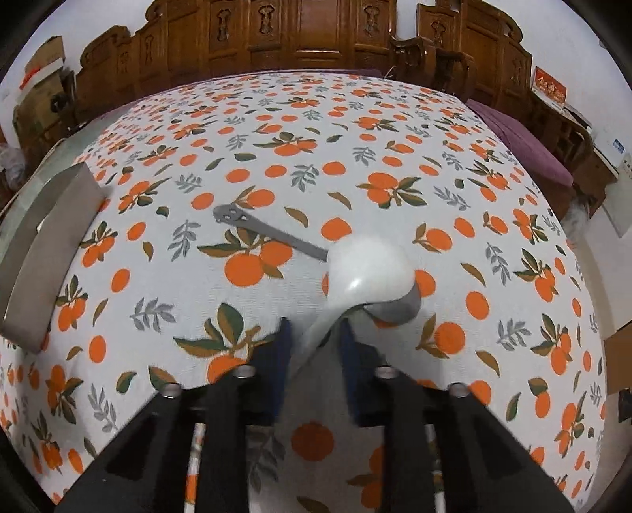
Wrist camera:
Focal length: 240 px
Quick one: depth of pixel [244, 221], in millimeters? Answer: ~172mm.
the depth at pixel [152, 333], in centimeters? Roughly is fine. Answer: ~12cm.
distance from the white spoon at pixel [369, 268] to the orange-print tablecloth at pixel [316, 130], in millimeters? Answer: ~203mm.
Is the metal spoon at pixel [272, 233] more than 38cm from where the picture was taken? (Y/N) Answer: N.
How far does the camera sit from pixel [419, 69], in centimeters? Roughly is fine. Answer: ~44cm.
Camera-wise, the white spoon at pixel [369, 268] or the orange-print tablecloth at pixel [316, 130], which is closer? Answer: The white spoon.
